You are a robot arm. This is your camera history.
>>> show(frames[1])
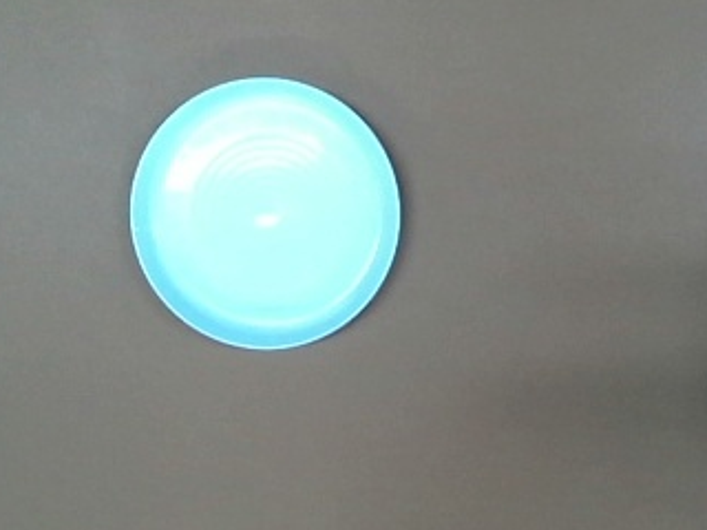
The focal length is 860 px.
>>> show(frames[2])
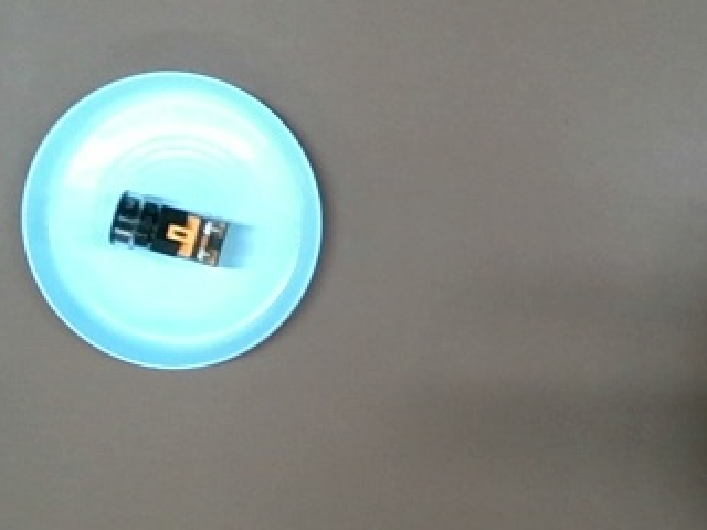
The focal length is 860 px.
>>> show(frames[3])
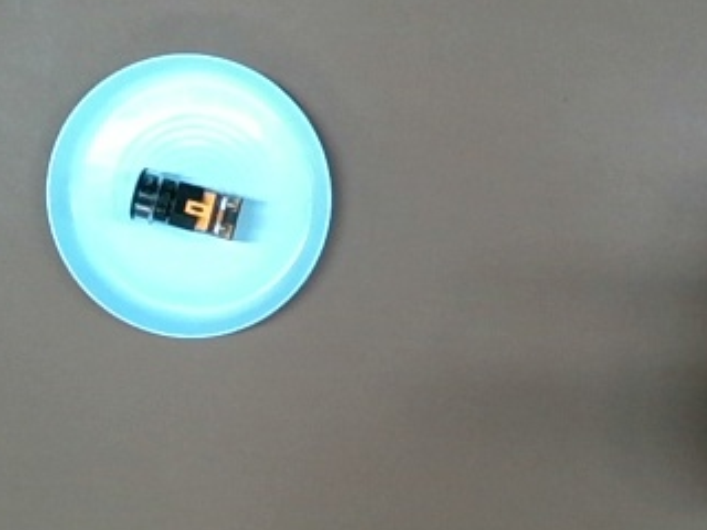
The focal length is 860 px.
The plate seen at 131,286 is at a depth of 577 mm.
